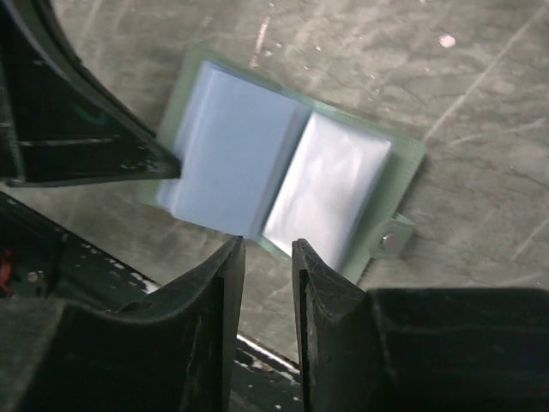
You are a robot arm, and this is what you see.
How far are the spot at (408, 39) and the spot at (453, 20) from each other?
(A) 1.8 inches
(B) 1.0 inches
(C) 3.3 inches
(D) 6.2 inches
B
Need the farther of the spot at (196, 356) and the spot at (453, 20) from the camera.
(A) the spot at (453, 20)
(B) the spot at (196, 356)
A
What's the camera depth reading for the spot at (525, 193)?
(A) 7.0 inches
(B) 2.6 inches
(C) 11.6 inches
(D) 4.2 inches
A
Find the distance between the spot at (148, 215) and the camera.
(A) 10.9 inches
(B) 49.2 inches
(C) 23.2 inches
A
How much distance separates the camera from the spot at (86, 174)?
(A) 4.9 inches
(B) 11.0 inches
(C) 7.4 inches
C
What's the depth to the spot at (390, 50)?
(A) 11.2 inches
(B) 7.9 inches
B
